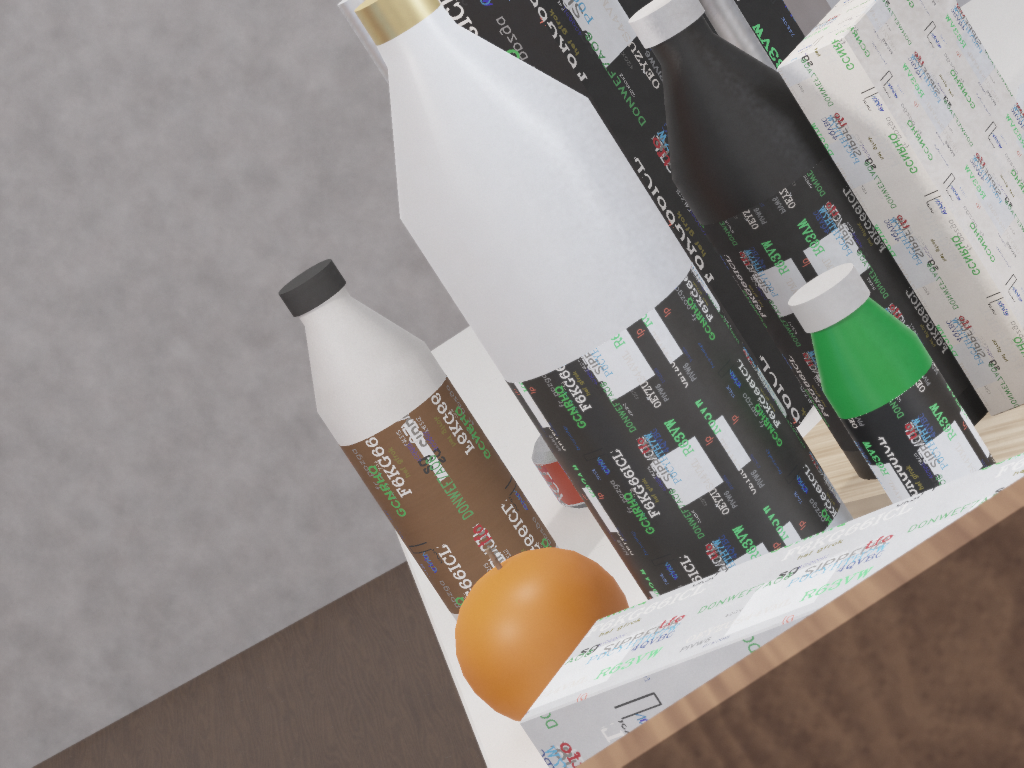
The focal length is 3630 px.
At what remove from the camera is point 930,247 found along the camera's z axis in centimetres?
151.6

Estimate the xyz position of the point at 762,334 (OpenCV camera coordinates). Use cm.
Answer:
(12.1, -2.4, 175.2)

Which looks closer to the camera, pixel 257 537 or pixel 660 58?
pixel 660 58

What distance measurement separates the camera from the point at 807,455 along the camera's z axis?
1.452m

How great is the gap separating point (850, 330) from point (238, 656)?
3945 millimetres

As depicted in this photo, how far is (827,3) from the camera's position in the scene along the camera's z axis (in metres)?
2.869

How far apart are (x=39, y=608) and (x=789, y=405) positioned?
145.92 inches

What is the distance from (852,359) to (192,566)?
3.923 m

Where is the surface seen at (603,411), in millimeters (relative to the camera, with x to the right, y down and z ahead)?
(36, 11, 1415)

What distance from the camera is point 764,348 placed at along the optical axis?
1.749 m

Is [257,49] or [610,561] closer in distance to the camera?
[610,561]

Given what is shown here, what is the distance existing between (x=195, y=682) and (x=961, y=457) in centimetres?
396.1

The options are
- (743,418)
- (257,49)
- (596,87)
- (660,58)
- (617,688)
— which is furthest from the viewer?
(257,49)

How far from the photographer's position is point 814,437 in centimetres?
167.1

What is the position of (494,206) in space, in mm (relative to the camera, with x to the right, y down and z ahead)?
(-7, -68, 1393)

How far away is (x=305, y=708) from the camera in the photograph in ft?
15.906

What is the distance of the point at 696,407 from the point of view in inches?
55.76

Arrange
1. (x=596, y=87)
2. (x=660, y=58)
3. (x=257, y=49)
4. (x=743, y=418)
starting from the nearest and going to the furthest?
(x=743, y=418) < (x=660, y=58) < (x=596, y=87) < (x=257, y=49)

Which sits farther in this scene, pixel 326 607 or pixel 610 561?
pixel 326 607

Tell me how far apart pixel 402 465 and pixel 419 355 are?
5.3 cm

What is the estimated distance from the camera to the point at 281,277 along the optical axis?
16.812ft

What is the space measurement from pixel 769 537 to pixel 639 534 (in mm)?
51

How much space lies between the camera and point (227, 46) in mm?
5025
